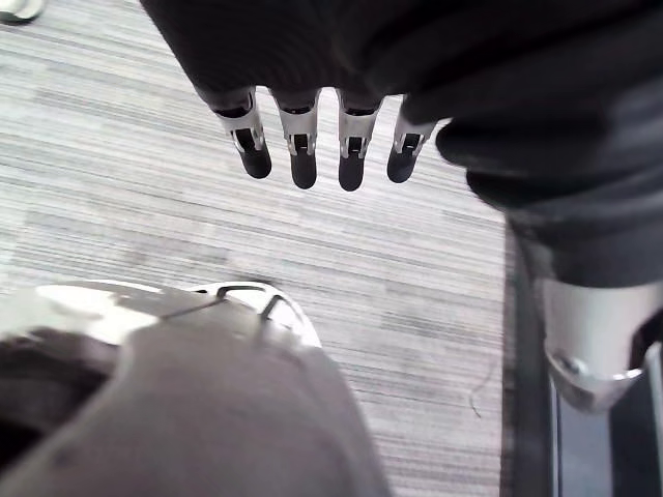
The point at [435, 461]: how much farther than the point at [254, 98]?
Estimated 453 mm.
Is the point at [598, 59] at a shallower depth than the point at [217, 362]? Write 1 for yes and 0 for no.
1
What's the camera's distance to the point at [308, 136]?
I'd say 145 mm.
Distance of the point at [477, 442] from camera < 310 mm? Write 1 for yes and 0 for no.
0
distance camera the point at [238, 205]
Its depth is about 601 mm.
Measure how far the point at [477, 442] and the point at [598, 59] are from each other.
Around 691 mm.
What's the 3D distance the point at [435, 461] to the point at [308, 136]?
Roughly 622 mm.
